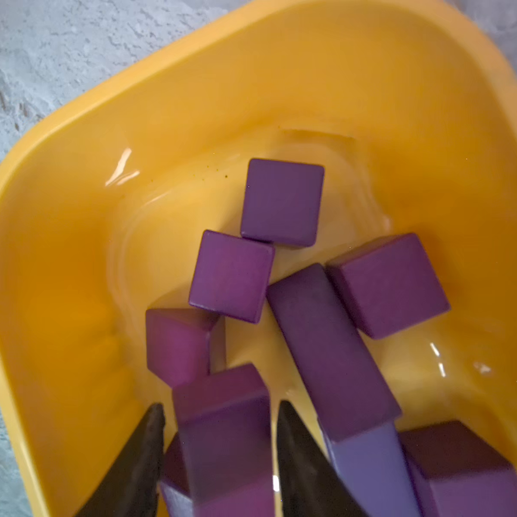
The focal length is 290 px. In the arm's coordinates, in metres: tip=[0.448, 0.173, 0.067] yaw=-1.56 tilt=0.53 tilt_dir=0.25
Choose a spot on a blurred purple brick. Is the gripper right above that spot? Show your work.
Blurred purple brick: at (222, 429)
Spot straight below the gripper: (217, 419)
Gap right in the picture ≈ 0.003 m
Gap up in the picture ≈ 0.002 m
Picture right, in the arm's axes = (cos(yaw), sin(yaw)) = (cos(-1.56), sin(-1.56)) = (0.011, -1.000)
Picture up, in the arm's axes = (-sin(yaw), cos(yaw)) = (1.000, 0.011)
Move = gap right × picture right + gap up × picture up = 0.003 × (0.011, -1.000) + 0.002 × (1.000, 0.011) = (0.002, -0.003) m
Goal = tip + move = (0.448, 0.173) + (0.002, -0.003) = (0.450, 0.170) m
Distance to move = √(0.002² + (-0.003)²) = 0.004 m
Lined up (within 0.02 m)? 0.004 < 0.02, so yes
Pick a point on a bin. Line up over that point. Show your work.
Bin: at (53, 250)
Spot straight below the gripper: (217, 419)
Gap right in the picture ≈ -0.068 m
Gap up in the picture ≈ 0.052 m
Picture right, in the arm's axes = (cos(yaw), sin(yaw)) = (cos(-1.56), sin(-1.56)) = (0.011, -1.000)
Picture up, in the arm's axes = (-sin(yaw), cos(yaw)) = (1.000, 0.011)
Move = gap right × picture right + gap up × picture up = -0.068 × (0.011, -1.000) + 0.052 × (1.000, 0.011) = (0.051, 0.069) m
Goal = tip + move = (0.448, 0.173) + (0.051, 0.069) = (0.499, 0.242) m
Distance to move = √(0.051² + 0.069²) = 0.086 m
Already lined up (within 0.02 m)? 0.086 ≥ 0.02, so no
